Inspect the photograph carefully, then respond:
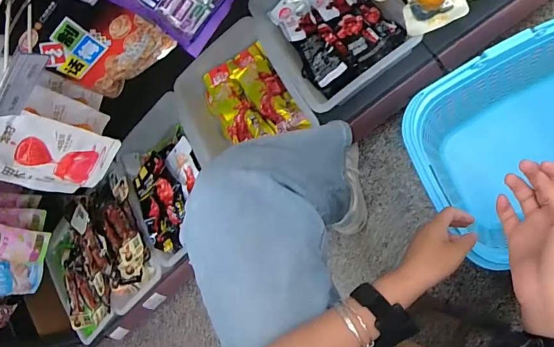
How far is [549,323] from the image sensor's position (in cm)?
24.3

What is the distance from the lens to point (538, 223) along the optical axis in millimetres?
290

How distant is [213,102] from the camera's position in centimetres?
86.2

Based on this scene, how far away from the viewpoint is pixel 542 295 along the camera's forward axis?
0.815ft

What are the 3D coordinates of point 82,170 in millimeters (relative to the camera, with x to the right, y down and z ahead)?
(-303, 1, 555)

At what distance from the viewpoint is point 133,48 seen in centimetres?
50.1

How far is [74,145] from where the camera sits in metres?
0.520

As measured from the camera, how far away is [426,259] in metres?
0.401

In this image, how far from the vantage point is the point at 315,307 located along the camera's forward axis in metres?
0.420

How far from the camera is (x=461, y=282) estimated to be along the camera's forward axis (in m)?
0.742
